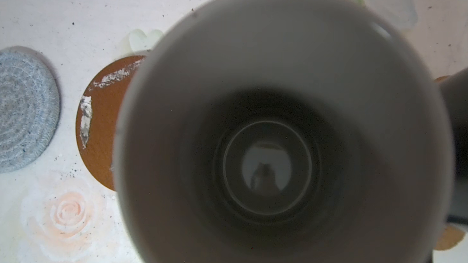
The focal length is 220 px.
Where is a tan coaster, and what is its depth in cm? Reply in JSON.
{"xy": [103, 95], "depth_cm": 18.4}
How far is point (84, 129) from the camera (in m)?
0.18
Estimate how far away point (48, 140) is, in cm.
19.6
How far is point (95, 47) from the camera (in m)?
0.20
